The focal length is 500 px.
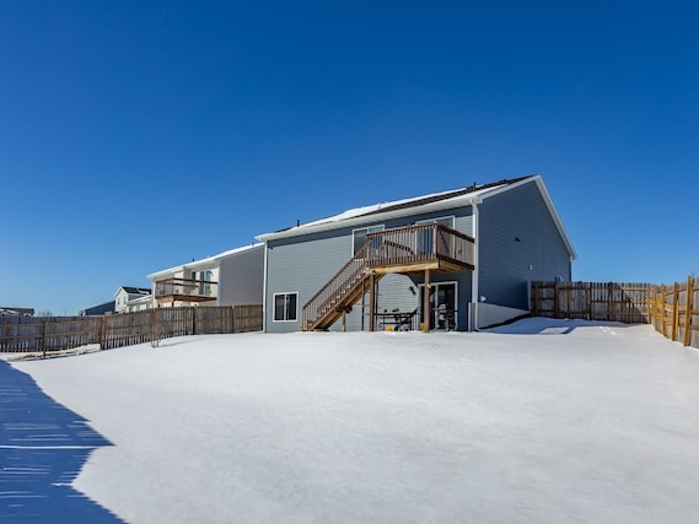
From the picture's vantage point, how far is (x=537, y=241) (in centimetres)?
2352

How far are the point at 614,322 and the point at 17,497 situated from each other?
22225 millimetres

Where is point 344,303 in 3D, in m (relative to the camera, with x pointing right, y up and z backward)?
(-0.18, -1.63, -19.64)

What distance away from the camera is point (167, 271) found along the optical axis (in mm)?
39087

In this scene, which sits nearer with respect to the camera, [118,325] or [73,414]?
[73,414]

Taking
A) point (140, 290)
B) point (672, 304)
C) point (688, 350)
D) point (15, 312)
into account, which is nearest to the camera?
point (688, 350)

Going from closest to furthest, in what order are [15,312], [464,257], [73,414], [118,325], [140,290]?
[73,414] → [464,257] → [118,325] → [15,312] → [140,290]

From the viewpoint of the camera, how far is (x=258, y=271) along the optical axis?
110ft

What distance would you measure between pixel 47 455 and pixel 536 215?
21973 mm

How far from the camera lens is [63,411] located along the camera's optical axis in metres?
7.83

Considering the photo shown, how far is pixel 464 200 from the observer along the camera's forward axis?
18118 millimetres

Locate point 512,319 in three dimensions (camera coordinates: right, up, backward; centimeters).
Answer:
(680, -240, -2060)

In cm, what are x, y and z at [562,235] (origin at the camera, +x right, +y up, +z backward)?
(1152, 147, -2672)

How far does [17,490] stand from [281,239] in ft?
69.8

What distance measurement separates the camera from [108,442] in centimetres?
591

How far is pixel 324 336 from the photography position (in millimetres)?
16490

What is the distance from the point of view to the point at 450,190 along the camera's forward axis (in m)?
24.8

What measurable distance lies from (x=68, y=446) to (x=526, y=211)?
20.3 meters

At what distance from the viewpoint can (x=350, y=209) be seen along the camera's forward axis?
2950 centimetres

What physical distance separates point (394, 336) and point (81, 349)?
16.6 m

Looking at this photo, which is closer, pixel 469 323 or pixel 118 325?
pixel 469 323

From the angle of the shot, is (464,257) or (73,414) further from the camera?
(464,257)

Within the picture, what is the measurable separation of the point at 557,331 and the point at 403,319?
5.56 metres
